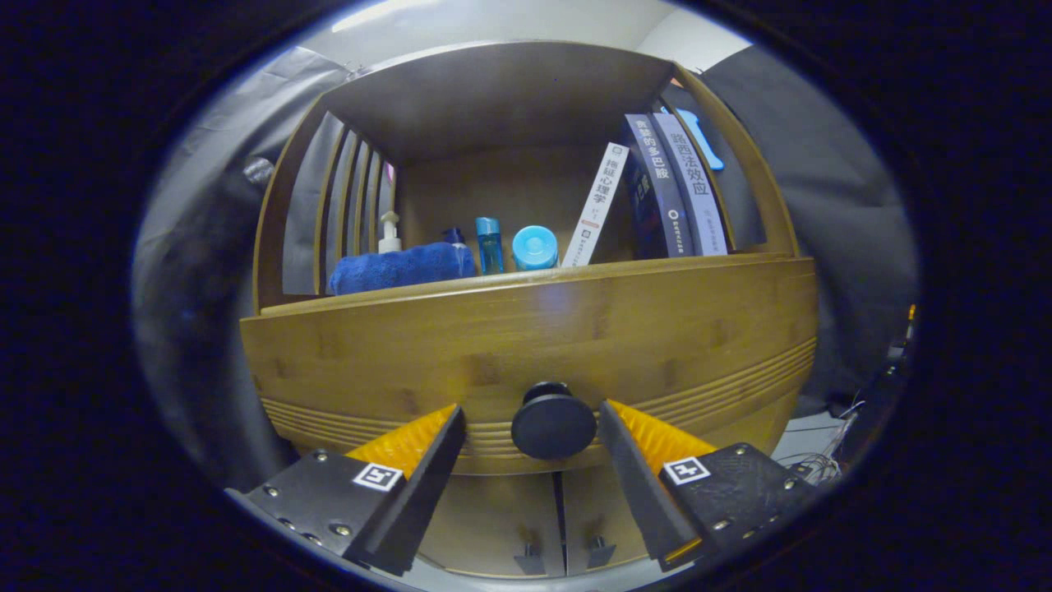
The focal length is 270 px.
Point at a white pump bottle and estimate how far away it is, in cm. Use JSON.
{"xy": [388, 235], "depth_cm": 42.9}
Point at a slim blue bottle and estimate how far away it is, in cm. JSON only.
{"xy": [489, 244], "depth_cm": 44.3}
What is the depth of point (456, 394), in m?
0.160
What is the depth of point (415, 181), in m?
0.516
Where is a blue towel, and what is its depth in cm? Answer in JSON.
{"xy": [402, 267], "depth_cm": 27.1}
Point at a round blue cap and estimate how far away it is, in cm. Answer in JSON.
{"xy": [536, 249], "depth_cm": 18.1}
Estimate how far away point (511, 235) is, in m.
0.526
